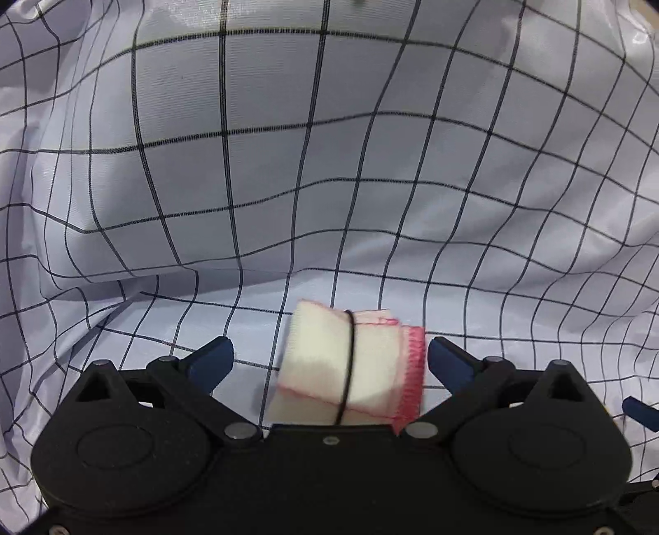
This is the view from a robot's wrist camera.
Input: How far from the camera would you say the spot at (538, 242) is in centimeters?
Output: About 18.7 centimeters.
Input: I'd like the distance from the camera to the spot at (88, 319). [centimeters]
Output: About 16.9 centimeters.
Input: What is the range offset of the spot at (557, 115) behind the spot at (350, 437) in centimeters?
Output: About 6.8 centimeters.
Input: how far apart the spot at (275, 192) and the spot at (538, 242)
[centimeters]
Output: About 18.4 centimeters.
Input: Distance of the spot at (182, 220) from the lens in centimeters?
Output: About 14.8 centimeters.
